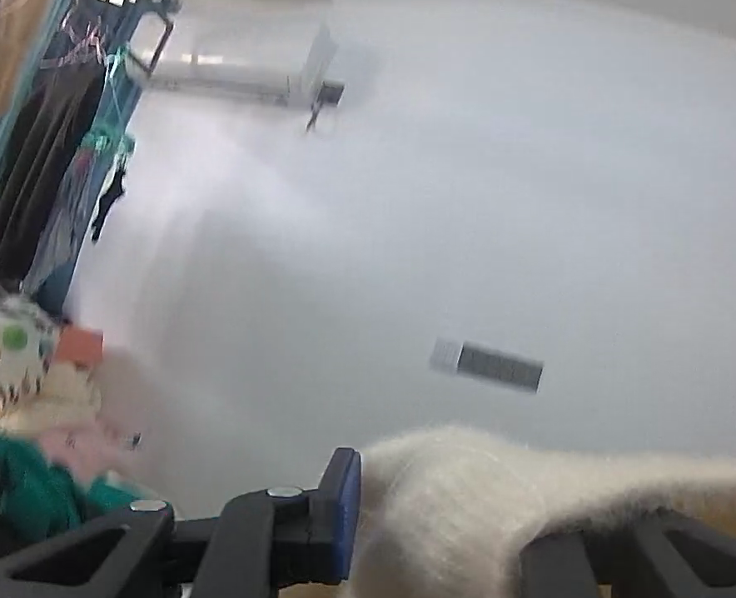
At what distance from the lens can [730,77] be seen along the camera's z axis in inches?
74.00

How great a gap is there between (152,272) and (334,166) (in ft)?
2.430

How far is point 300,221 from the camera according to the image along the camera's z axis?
2051 mm

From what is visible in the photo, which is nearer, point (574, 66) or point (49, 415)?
point (49, 415)

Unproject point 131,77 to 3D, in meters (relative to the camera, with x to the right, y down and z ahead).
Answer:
(-0.880, -0.821, 2.081)

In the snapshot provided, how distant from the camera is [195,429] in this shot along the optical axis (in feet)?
6.415

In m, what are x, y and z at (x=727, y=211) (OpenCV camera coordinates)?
(1.176, -0.301, 1.784)

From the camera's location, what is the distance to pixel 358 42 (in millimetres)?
2166

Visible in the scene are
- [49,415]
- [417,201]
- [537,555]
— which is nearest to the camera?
[537,555]

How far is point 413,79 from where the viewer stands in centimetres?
209.0

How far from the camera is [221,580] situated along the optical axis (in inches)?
2.95

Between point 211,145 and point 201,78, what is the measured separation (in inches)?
10.32

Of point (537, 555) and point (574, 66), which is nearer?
point (537, 555)

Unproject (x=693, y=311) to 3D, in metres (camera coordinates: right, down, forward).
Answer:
(1.010, 0.033, 1.744)

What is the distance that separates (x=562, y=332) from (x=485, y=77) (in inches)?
36.22

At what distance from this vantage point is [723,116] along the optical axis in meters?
1.855

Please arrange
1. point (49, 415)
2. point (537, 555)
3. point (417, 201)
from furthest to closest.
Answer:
1. point (417, 201)
2. point (49, 415)
3. point (537, 555)

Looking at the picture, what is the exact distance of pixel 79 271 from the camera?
2188 millimetres

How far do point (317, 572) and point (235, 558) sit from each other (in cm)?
2.0

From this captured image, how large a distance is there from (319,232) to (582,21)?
1242 mm

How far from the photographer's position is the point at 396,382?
6.162ft

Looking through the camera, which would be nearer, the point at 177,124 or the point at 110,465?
the point at 110,465

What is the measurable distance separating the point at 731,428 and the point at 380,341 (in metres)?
1.137
